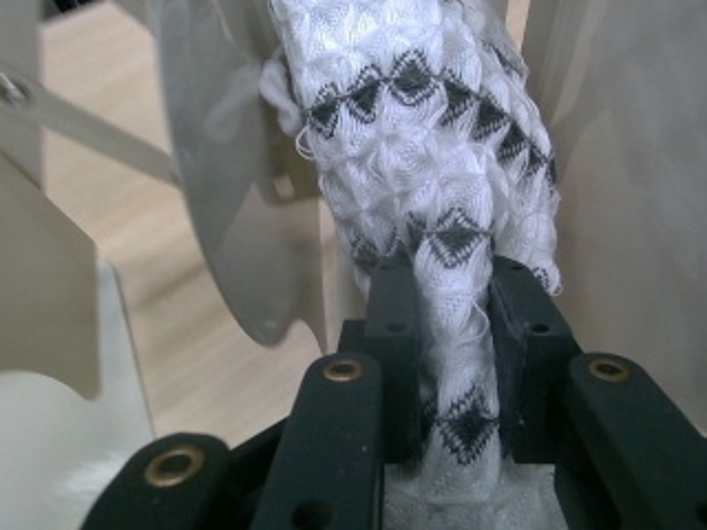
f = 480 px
Measure how far the spot at (96,363) and the spot at (107,451) are from each other. Answer in meters. -> approximately 0.037 metres
Let me check the distance from the spot at (32,250) to the spot at (383,208). Answer in meters. -> approximately 0.135 metres
What's the depth to the spot at (32,250)? Answer in meters. -> approximately 0.172 metres
Depth to the spot at (383,208), please. Answer in meters. -> approximately 0.101 metres
Ranking the spot at (219,405) and the spot at (498,356) by distance from the camera, which comes out farther? -> the spot at (219,405)
Depth-wise, the spot at (124,491) or the spot at (107,451): which comes first? -> the spot at (124,491)
What distance is the spot at (96,363) from the camera at? Answer in meters. -> approximately 0.187 metres
